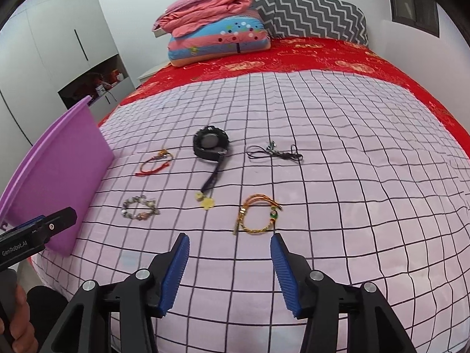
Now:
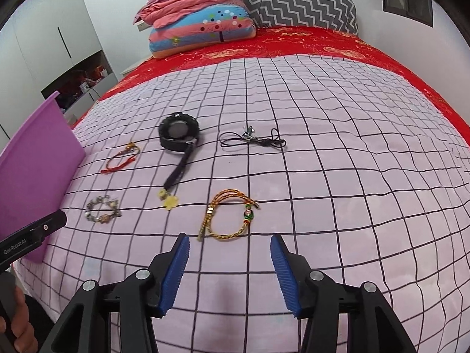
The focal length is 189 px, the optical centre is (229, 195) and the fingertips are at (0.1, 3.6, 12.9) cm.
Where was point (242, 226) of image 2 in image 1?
[269, 223]
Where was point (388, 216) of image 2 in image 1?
[385, 218]
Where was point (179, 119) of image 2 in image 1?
[211, 132]
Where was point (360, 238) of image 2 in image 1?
[361, 235]
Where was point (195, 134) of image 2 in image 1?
[225, 146]
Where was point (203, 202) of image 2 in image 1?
[236, 204]
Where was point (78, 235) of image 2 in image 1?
[114, 231]
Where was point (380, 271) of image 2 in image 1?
[376, 261]
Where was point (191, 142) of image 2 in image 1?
[222, 153]
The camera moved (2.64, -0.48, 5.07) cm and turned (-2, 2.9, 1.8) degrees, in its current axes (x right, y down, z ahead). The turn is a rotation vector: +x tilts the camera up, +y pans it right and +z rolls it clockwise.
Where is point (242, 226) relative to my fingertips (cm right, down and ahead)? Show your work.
Match in image 1: (269, 223)
Lens distortion: small
With the camera's turn undone = (269, 223) rotated by (2, -2.9, -1.8) degrees = (260, 215)
Shift in x = 260 - 242 = 18 px
Pixels from centre = 260 - 229 = 31 px
Depth = (focal length * move right - pixels from centre * move ahead) / shift = (189 * 2.64 - 31 * 5.07) / 18 = (498.96 - 157.17) / 18 = 341.79 / 18 = 19.0 cm
Right of the camera = (x - centre x) * depth / focal length = (242 - 229) * 19.0 / 189 = 1.3 cm
Down from the camera = (y - centre y) * depth / focal length = (226 - 195) * 19.0 / 189 = 3.1 cm
Offset = (right, down, depth) - fingertips = (1.3, 3.1, 19.0) - (0.1, 3.6, 12.9) = (1.2, -0.5, 6.1) cm
Is that point where the fingertips would close? no
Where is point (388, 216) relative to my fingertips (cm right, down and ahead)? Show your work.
Match in image 1: (385, 218)
Lens distortion: too large to triangulate
Depth by eye ~ 15.9 cm
Right of the camera ~ 18.3 cm
Down from the camera ~ 2.4 cm
Offset = (right, down, depth) - fingertips = (18.3, 2.4, 15.9) - (0.1, 3.6, 12.9) = (18.2, -1.2, 3.0) cm
Is that point where the fingertips would close? no
